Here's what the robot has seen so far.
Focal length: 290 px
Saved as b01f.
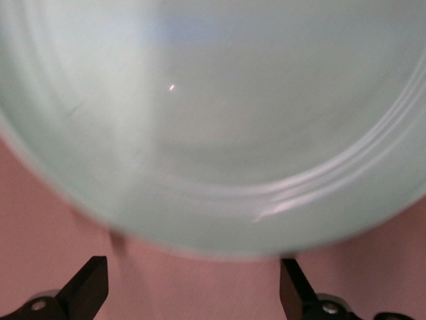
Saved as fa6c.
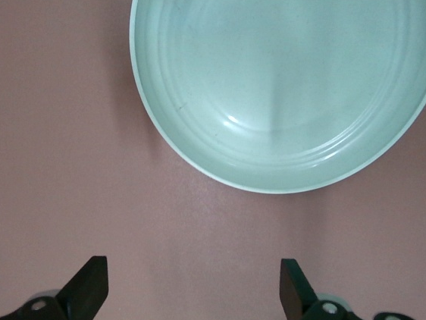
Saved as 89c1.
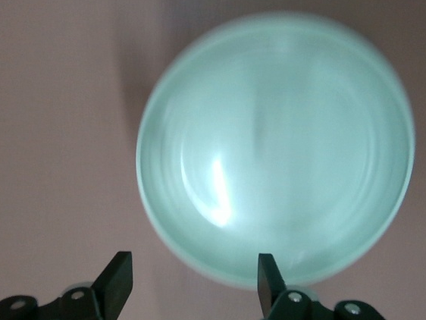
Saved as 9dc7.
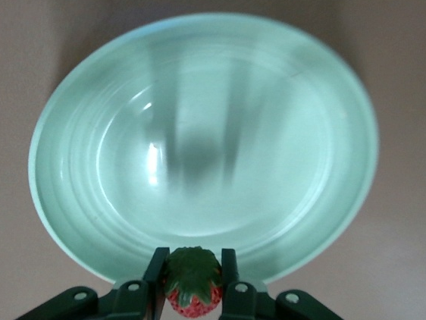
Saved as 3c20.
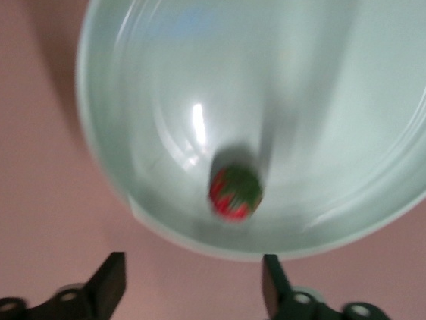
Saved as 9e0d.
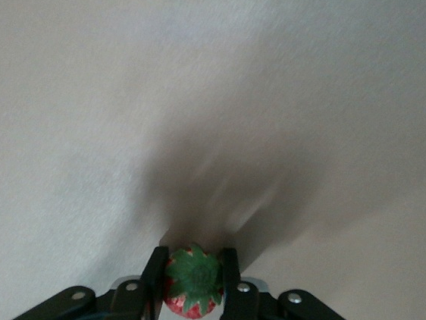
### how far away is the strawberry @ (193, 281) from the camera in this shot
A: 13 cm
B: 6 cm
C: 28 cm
A

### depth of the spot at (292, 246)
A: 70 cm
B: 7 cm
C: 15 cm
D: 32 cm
C

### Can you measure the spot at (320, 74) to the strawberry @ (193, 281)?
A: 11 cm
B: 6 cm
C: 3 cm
A

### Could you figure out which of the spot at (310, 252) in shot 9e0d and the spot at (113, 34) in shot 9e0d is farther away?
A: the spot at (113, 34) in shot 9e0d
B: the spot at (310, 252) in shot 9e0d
B

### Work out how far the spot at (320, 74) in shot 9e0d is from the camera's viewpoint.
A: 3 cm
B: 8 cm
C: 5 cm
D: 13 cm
D

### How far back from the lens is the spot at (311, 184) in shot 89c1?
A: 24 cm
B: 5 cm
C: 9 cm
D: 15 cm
A

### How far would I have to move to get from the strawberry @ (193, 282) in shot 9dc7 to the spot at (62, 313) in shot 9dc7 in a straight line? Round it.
5 cm

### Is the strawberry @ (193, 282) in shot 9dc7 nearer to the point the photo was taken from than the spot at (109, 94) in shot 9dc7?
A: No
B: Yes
B

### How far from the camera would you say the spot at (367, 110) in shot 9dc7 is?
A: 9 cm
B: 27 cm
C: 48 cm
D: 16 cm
D

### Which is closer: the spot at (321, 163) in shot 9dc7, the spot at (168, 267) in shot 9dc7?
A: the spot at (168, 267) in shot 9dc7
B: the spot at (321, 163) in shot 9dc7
A

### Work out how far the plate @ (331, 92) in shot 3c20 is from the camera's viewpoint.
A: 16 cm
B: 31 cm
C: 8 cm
A

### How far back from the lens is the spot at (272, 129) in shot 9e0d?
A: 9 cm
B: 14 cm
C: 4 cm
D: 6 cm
B

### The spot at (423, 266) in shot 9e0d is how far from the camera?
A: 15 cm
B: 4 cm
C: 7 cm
A

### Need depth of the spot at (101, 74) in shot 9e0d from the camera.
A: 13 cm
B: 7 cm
A

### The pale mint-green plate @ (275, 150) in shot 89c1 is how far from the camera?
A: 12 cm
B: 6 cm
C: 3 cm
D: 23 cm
D

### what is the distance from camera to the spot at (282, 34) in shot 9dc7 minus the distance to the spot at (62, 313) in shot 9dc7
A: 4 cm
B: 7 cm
A

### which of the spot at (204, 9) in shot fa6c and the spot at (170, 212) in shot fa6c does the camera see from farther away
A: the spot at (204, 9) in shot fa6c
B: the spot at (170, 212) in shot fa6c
B

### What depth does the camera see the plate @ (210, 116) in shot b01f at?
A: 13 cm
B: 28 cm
A

